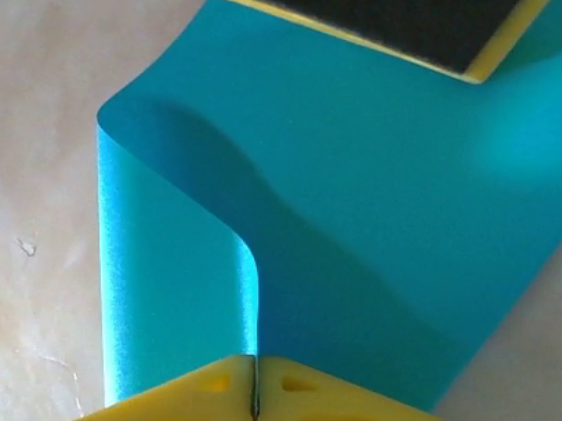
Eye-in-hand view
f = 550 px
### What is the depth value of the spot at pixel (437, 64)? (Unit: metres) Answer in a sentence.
The range from the camera to the spot at pixel (437, 64) is 0.066 m.

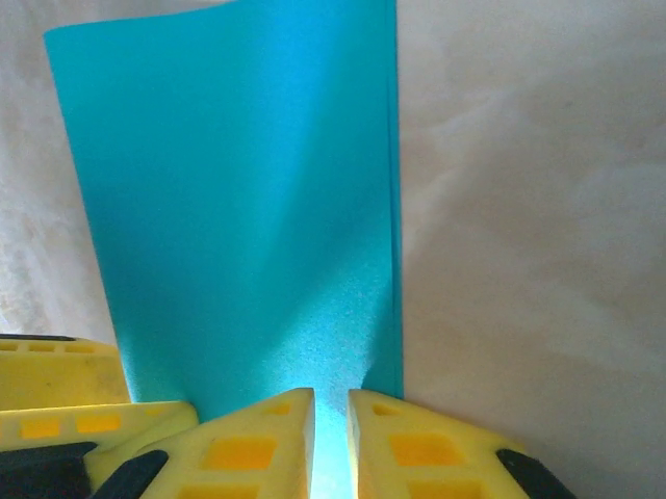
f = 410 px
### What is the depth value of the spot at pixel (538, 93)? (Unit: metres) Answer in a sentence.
The range from the camera to the spot at pixel (538, 93) is 0.055 m.

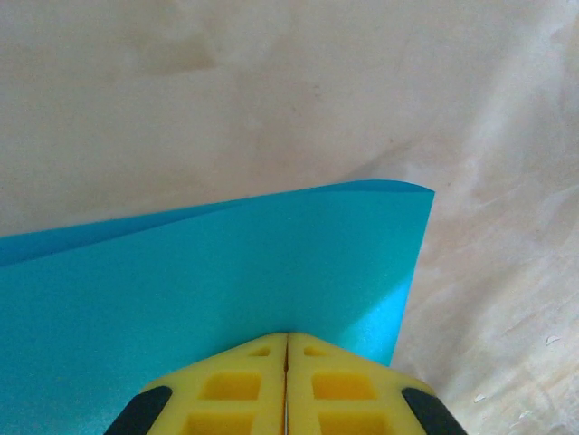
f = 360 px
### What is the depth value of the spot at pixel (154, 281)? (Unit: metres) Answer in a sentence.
The range from the camera to the spot at pixel (154, 281) is 0.067 m.

